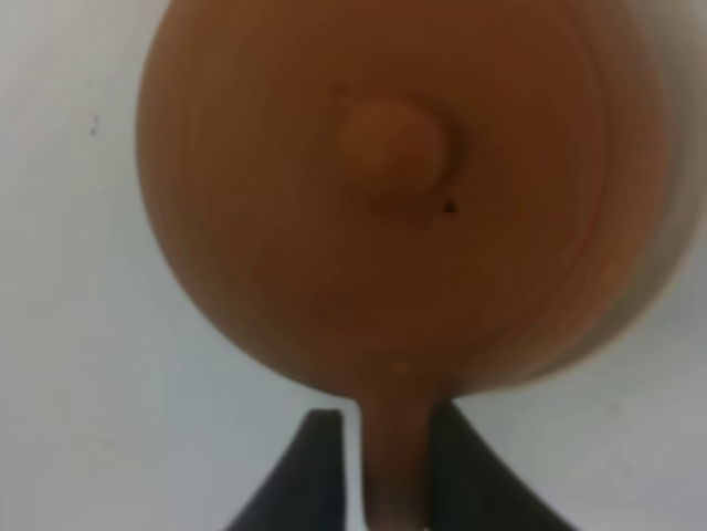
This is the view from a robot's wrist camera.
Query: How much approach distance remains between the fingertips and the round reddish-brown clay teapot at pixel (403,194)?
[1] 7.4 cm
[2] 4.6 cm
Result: [2] 4.6 cm
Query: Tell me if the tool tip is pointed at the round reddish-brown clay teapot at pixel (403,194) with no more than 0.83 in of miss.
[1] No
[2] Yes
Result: [1] No
